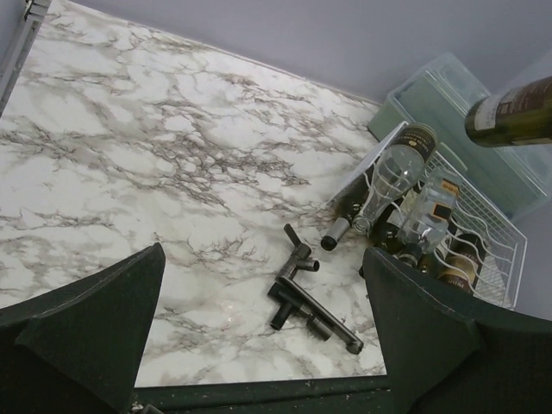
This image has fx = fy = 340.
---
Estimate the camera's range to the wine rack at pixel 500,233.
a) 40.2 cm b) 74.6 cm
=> b
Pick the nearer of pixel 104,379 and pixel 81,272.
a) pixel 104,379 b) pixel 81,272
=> a
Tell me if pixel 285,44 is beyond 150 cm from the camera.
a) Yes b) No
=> b
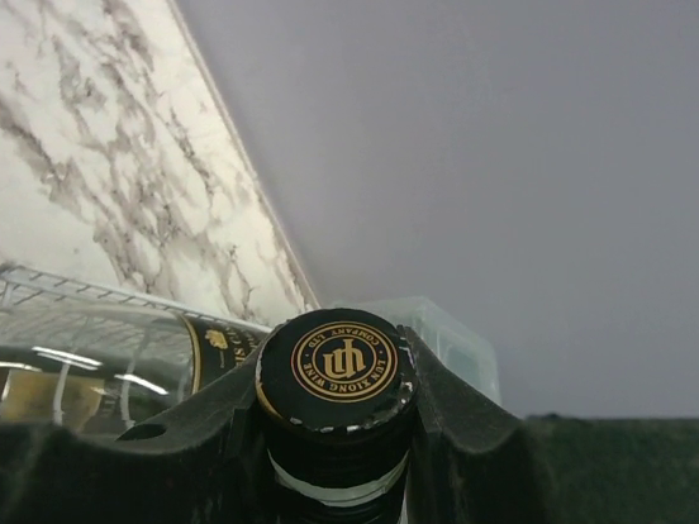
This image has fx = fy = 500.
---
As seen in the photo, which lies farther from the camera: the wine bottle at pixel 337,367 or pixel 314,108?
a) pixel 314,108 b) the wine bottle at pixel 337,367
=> a
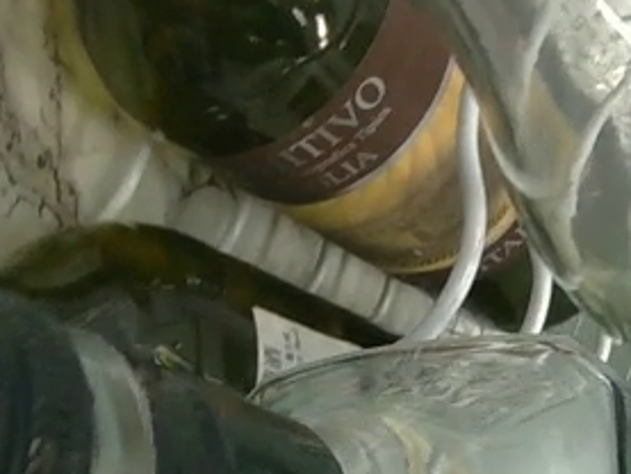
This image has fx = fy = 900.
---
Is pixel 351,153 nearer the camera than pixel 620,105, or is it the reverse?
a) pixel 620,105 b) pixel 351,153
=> a
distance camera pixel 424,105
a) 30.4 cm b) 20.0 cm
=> b
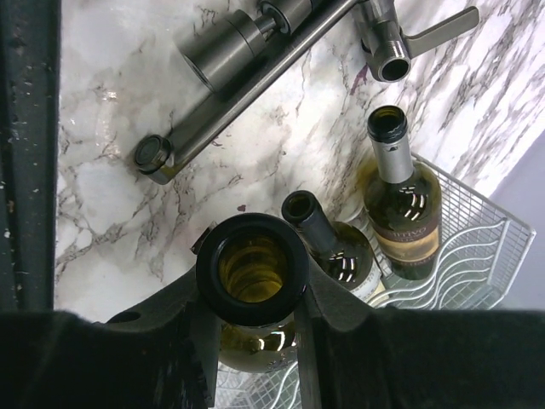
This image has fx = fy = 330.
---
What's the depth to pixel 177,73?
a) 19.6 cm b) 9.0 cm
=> a
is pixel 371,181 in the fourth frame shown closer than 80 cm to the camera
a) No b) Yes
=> b
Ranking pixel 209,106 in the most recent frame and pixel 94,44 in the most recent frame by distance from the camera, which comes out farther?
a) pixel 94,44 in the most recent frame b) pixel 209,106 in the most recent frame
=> b
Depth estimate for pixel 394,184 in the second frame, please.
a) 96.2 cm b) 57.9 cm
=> b
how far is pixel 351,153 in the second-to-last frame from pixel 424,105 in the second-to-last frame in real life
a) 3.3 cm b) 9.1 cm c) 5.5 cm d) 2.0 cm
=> d
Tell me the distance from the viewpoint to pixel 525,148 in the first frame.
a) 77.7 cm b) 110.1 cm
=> a
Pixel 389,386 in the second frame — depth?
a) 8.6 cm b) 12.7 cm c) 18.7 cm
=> a
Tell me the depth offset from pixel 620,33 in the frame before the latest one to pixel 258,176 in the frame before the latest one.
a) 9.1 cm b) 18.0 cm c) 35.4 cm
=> a
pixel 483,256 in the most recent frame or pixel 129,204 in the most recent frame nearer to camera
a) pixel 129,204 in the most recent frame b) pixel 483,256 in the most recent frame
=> a
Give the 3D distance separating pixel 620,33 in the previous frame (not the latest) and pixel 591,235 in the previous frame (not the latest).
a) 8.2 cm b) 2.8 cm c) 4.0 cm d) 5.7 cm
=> c
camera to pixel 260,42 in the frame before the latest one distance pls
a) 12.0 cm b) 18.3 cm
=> b
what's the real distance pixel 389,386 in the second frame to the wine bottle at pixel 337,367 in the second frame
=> 1.0 cm
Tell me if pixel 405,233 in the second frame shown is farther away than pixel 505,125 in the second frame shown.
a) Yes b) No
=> a
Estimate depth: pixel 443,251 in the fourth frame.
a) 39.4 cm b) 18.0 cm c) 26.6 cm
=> a
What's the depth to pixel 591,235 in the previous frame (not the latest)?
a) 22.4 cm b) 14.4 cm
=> b
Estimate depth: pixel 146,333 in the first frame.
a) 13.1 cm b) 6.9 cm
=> a
